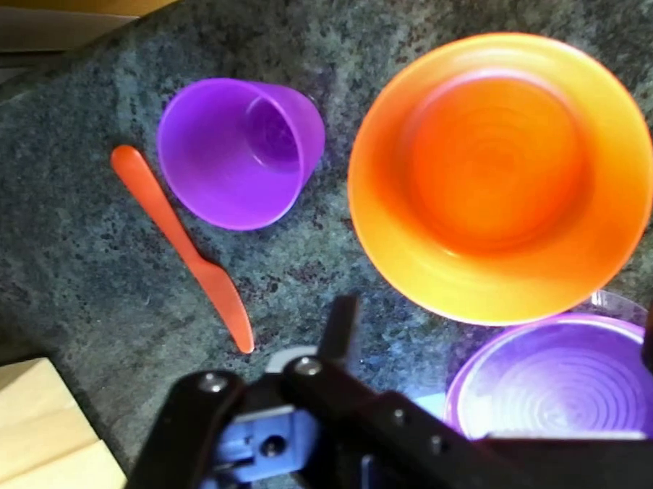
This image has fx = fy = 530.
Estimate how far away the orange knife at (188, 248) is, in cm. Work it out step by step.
True size: about 16.8 cm
Edge pixels: (118, 147), (254, 342)
Size in the image = sqrt((254 - 118)^2 + (342 - 147)^2) = 238 px
Depth = focal length * true size / size in the image = 530 * 16.8 / 238 = 37.4 cm
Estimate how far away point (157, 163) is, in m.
0.365
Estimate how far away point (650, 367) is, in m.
0.157
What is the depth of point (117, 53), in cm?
33.9
